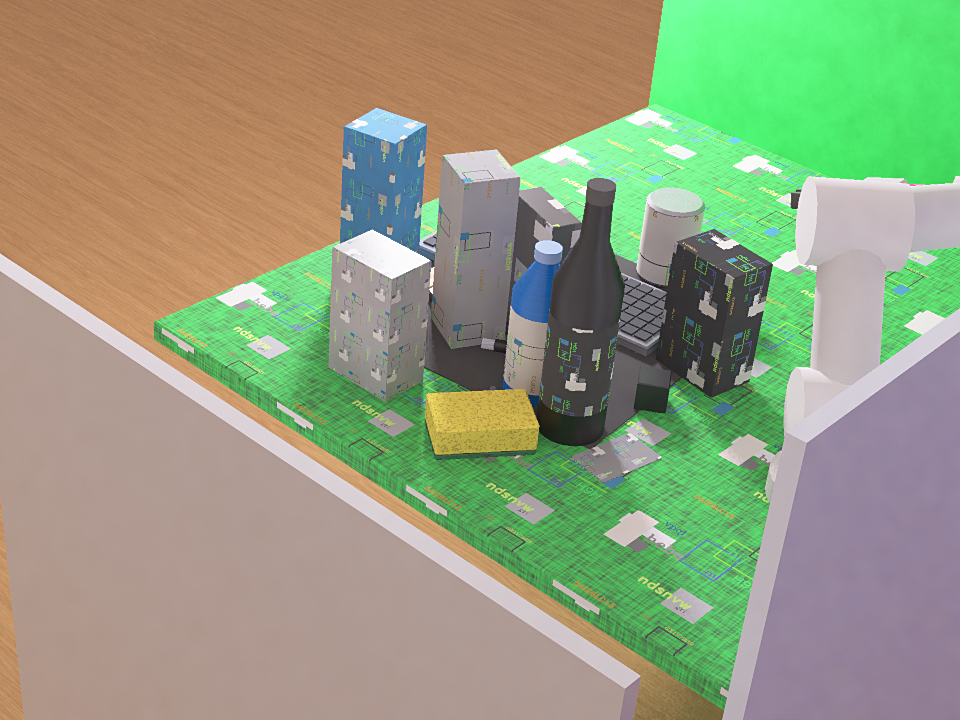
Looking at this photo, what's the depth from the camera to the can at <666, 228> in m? 2.04 m.
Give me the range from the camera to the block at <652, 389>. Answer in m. 1.84 m.
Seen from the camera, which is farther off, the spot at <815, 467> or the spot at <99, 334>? The spot at <99, 334>.
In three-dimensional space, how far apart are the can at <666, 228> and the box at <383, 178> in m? 0.36 m.
